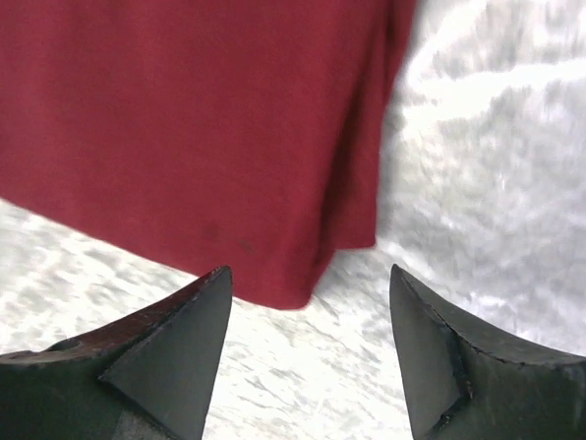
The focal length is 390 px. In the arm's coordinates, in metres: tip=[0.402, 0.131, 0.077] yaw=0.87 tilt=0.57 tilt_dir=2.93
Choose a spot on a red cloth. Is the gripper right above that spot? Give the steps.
Red cloth: pixel (198, 131)
Spot straight below the gripper: (343, 228)
Error right in the picture ≈ -0.076 m
Error up in the picture ≈ 0.046 m
Picture right, in the arm's axes = (cos(yaw), sin(yaw)) = (cos(0.87), sin(0.87)) = (0.645, 0.764)
Picture up, in the arm's axes = (-sin(yaw), cos(yaw)) = (-0.764, 0.645)
Move = error right × picture right + error up × picture up = -0.076 × (0.645, 0.764) + 0.046 × (-0.764, 0.645) = (-0.084, -0.028) m
Goal = tip + move = (0.402, 0.131) + (-0.084, -0.028) = (0.318, 0.103) m
Distance to move = √((-0.084)² + (-0.028)²) = 0.089 m
Lined up (within 0.02 m)? 0.089 ≥ 0.02, so no
